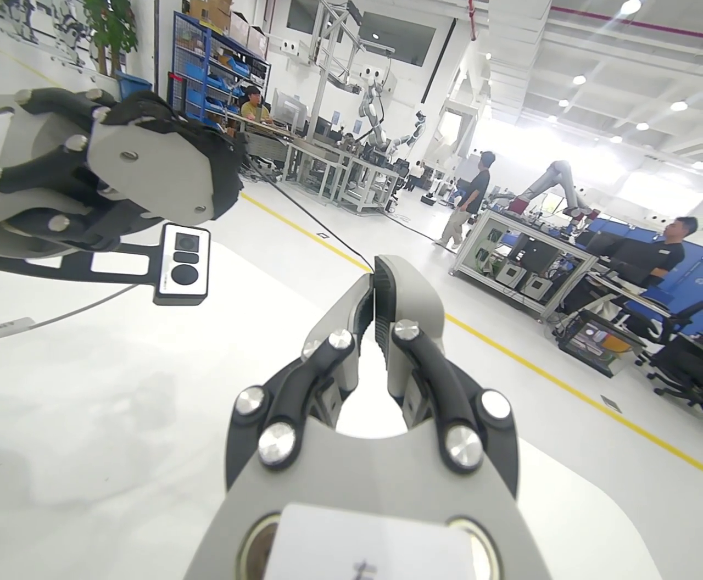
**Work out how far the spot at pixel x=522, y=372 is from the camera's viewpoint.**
1.85m

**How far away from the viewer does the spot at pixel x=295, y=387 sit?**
0.07m

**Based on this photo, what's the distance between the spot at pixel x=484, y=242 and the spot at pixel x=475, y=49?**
4.79m

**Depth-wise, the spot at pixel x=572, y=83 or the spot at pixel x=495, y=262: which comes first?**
The spot at pixel x=495, y=262

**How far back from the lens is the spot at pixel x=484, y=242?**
3.04m

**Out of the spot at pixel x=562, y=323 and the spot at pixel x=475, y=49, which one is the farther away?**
The spot at pixel x=475, y=49

